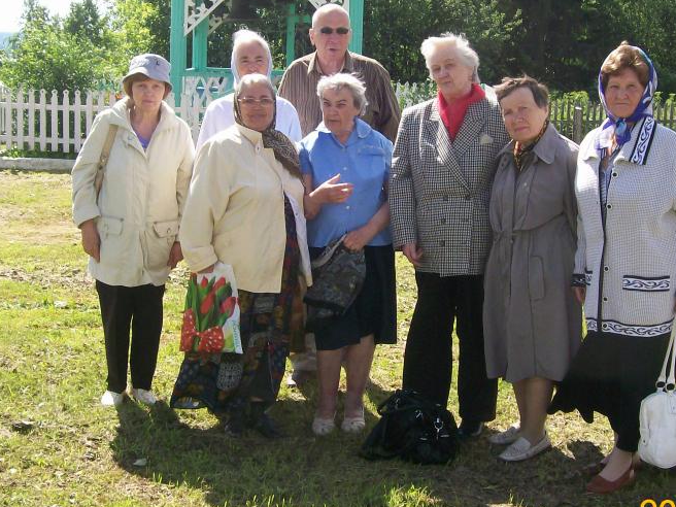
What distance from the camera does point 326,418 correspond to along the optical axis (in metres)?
4.87

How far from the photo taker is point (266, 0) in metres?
13.2

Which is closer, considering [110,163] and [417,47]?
[110,163]

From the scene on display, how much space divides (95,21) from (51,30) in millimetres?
41932

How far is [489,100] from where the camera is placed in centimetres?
451

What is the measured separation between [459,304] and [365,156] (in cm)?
87

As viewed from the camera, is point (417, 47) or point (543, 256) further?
point (417, 47)

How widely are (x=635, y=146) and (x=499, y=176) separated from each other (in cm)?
69

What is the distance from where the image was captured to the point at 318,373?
4.79m

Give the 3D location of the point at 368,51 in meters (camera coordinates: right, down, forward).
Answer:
(0.88, -5.88, 27.22)

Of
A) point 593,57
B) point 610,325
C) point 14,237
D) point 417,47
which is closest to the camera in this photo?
point 610,325

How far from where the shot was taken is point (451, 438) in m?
4.55

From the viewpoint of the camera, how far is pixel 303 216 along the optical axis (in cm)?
466

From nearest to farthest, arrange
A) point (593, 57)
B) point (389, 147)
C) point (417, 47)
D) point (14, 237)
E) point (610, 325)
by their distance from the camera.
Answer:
point (610, 325), point (389, 147), point (14, 237), point (417, 47), point (593, 57)

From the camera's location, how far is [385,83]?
17.5 ft

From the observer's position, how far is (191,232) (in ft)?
14.6

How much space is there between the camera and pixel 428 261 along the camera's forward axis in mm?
4599

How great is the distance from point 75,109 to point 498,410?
11.5m

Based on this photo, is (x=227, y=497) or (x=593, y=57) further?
(x=593, y=57)

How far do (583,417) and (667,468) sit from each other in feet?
1.65

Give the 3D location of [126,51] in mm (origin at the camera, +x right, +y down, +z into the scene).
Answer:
(-6765, -6473, 30084)

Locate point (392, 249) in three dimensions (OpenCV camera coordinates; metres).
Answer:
(0.27, -0.02, 4.78)

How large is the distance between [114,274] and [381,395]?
5.56ft
